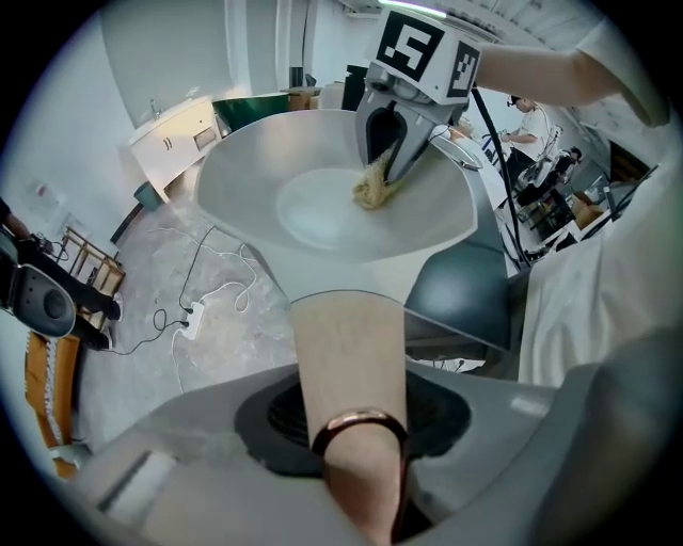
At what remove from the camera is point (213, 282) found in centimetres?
89.6

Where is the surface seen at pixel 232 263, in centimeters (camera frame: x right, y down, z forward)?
(-77.4, -9.5, 96.8)

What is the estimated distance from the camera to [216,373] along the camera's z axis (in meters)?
0.714

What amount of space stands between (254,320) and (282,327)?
0.177m

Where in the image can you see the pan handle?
[348,351]

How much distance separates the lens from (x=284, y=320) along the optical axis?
91.1cm

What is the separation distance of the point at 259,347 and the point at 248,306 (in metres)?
0.255

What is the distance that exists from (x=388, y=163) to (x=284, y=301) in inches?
37.14

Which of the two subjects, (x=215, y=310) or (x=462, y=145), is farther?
(x=215, y=310)

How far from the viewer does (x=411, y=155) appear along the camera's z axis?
137 mm

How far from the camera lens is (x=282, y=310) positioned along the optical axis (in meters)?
0.929

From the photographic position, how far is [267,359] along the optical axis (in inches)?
31.85

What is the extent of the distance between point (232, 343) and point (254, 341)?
143mm

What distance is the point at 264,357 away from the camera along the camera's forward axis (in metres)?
0.809

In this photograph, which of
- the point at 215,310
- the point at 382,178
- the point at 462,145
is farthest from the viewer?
the point at 215,310

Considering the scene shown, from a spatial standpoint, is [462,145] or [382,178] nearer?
[382,178]

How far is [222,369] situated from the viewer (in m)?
0.732

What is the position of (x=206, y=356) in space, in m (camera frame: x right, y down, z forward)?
(-0.836, 0.477, 0.733)
